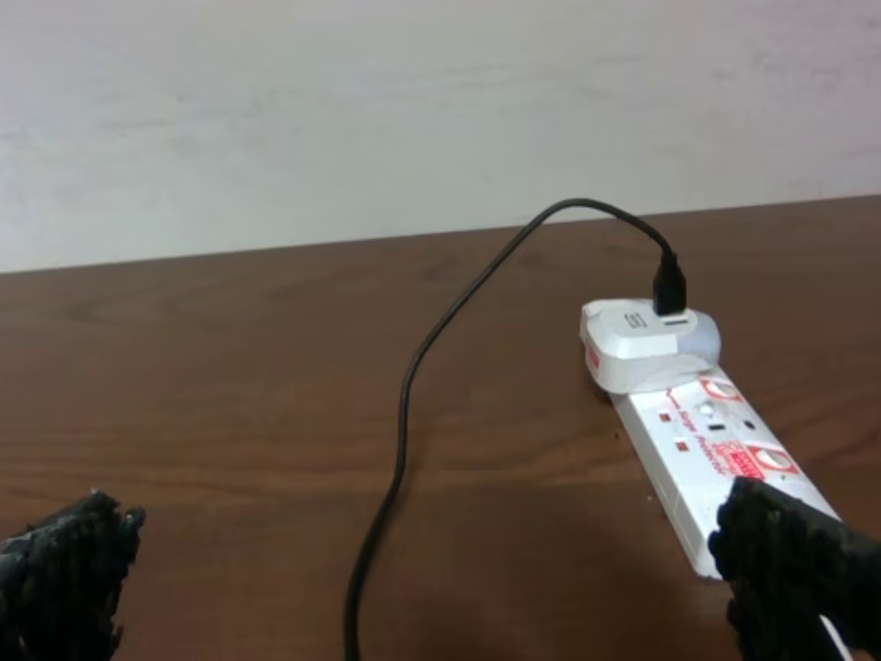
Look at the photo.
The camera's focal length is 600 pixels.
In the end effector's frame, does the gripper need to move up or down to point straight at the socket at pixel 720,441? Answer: Move down.
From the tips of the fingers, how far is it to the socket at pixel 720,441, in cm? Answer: 25.7 cm, roughly.
